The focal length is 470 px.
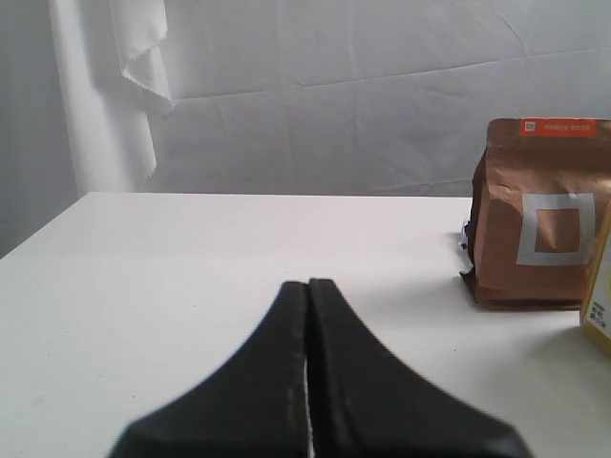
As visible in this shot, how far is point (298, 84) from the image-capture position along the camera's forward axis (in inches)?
34.52

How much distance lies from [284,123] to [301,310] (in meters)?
0.828

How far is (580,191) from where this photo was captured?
398 millimetres

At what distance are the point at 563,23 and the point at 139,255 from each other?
2.676 ft

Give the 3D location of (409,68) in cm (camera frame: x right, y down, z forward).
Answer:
(19.3, -25.6, 86.5)

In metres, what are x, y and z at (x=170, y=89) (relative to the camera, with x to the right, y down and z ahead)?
(-0.246, -0.219, 0.872)

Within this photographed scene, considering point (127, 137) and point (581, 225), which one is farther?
point (127, 137)

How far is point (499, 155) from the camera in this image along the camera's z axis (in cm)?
41.4

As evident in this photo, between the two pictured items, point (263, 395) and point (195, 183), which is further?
point (195, 183)

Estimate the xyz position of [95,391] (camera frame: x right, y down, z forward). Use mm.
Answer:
(-162, 143, 369)

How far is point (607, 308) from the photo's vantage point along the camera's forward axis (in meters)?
0.367

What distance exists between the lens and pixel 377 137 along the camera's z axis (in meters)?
0.916

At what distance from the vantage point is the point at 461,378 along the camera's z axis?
0.366m

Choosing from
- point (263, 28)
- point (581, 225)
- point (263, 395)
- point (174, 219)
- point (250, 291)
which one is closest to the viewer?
point (263, 395)

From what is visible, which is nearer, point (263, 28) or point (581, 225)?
point (581, 225)

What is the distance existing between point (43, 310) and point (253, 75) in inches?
21.89

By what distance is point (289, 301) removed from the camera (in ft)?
0.335

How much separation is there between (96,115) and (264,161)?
0.310m

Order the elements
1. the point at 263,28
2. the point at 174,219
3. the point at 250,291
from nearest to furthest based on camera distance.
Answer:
the point at 250,291 < the point at 174,219 < the point at 263,28

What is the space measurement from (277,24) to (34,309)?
60.8 cm

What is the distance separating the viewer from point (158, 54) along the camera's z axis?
84.0cm

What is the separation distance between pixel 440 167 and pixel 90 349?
732 mm

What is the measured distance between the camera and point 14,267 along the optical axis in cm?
53.5
